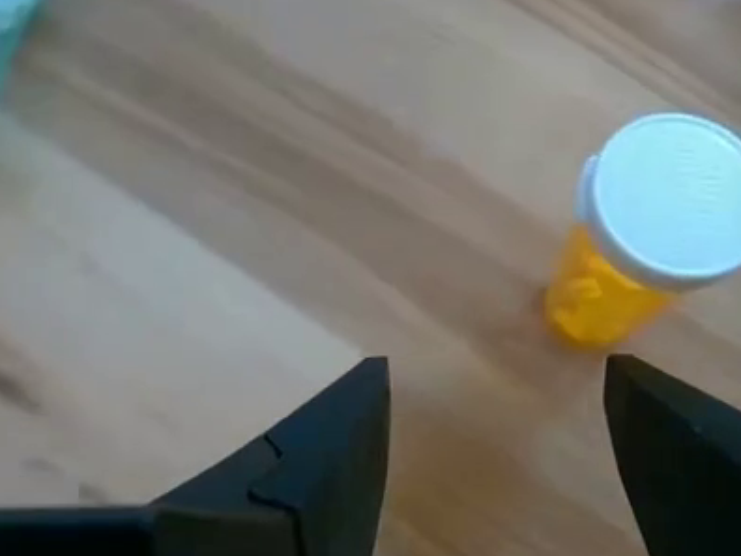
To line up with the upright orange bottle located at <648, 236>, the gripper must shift right.
